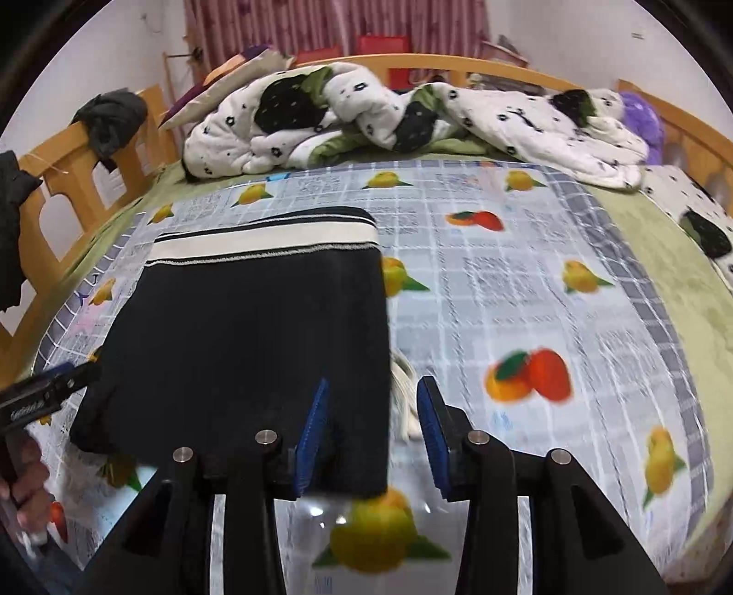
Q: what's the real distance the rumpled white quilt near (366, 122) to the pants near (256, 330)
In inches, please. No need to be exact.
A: Roughly 18 inches in a straight line.
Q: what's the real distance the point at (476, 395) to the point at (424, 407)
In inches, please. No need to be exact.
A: Roughly 5 inches in a straight line.
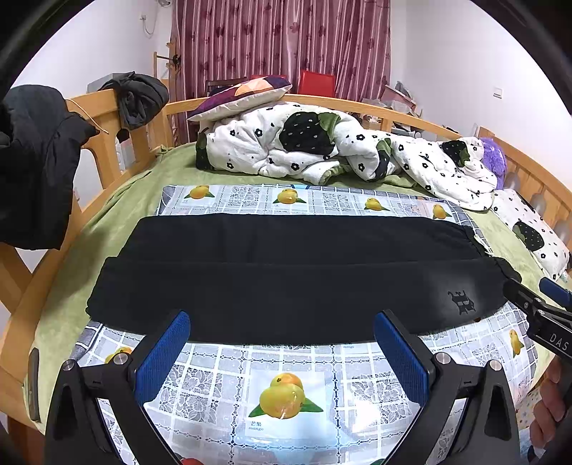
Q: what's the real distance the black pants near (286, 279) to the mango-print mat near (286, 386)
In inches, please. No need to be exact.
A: Roughly 7 inches in a straight line.
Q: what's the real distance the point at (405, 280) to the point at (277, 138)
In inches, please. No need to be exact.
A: Roughly 21 inches in a straight line.
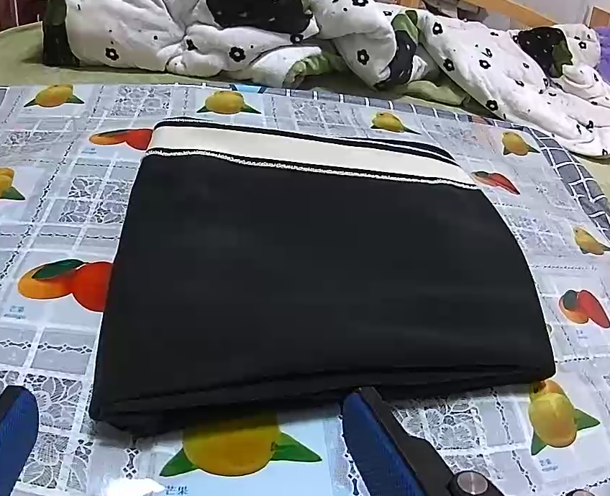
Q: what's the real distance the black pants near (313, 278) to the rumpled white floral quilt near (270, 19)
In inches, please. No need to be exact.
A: Roughly 21 inches in a straight line.
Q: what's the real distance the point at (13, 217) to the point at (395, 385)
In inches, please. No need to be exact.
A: Roughly 13 inches in a straight line.
